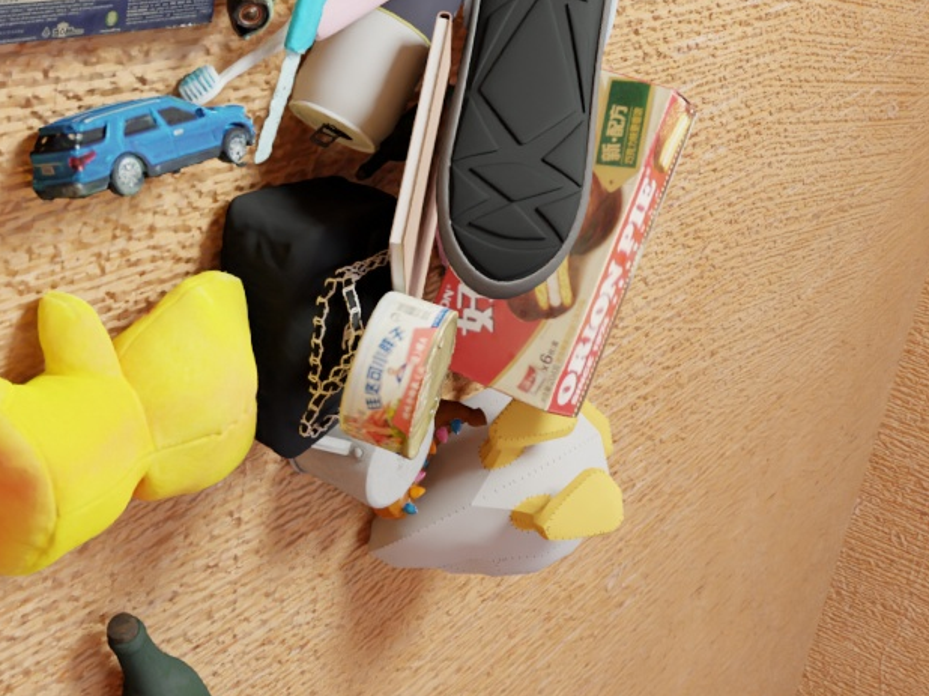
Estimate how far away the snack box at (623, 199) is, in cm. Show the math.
Endpoints: (617, 76), (492, 389)
True size ≈ 23.7 cm
Apparent size = √((617 - 492)² + (389 - 76)²) = 337 px
Focal length ≈ 1380 px
Distance = focal length × true size / apparent size = 1380 × 23.7 / 337 = 97.1 cm
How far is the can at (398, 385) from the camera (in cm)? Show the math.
Endpoints: (424, 300), (377, 447)
True size ≈ 8.5 cm
Apparent size = √((424 - 377)² + (447 - 300)²) = 154 px
Distance = focal length × true size / apparent size = 1380 × 8.5 / 154 = 76.2 cm
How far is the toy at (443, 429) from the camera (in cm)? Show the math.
Endpoints: (467, 405), (396, 519)
True size ≈ 9.8 cm
Apparent size = √((467 - 396)² + (519 - 405)²) = 134 px
Distance = focal length × true size / apparent size = 1380 × 9.8 / 134 = 100.9 cm
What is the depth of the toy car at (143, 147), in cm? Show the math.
Endpoints: (31, 168), (253, 123)
True size ≈ 11.3 cm
Apparent size = √((253 - 31)² + (168 - 123)²) = 227 px
Distance = focal length × true size / apparent size = 1380 × 11.3 / 227 = 68.7 cm
